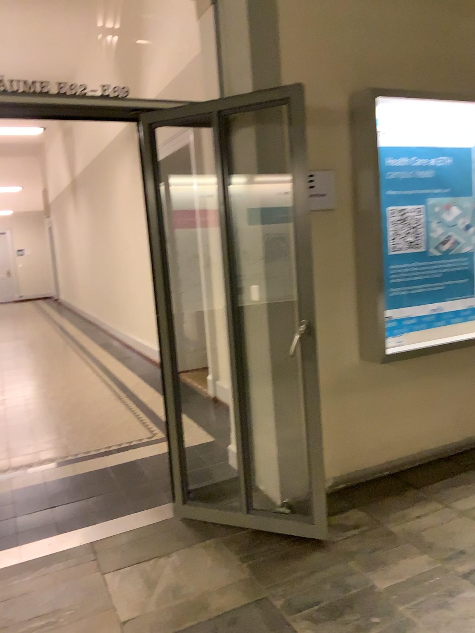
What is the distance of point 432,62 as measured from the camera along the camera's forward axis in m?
3.11

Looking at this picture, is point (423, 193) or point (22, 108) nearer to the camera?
point (22, 108)

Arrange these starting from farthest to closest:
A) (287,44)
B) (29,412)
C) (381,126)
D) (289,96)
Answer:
(29,412) → (381,126) → (287,44) → (289,96)

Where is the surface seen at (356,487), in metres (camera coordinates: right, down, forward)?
(0.70, 1.03, 3.06)

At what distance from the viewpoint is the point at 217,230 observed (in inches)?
96.4

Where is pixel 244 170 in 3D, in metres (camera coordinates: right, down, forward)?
(0.05, -0.74, 2.80)

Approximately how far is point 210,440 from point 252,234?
1619 millimetres

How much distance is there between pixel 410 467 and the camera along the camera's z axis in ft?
10.7

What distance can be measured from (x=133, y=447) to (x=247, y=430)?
4.90 feet

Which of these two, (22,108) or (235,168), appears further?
(235,168)

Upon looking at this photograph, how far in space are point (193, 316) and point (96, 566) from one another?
2.63 metres

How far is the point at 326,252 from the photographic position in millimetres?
2924

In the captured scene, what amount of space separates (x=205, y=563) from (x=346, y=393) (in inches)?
48.5

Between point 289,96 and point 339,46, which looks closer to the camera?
point 289,96

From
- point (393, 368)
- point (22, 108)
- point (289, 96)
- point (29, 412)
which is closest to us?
point (289, 96)

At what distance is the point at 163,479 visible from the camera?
3293 millimetres

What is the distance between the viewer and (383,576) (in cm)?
224

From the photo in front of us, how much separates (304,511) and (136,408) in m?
2.41

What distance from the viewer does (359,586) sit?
2.19 m

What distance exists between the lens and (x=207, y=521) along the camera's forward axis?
8.93 feet

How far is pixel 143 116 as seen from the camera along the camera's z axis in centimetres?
268

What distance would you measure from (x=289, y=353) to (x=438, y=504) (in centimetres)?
112

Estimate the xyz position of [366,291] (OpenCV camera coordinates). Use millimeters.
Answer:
(733, -100, 2975)
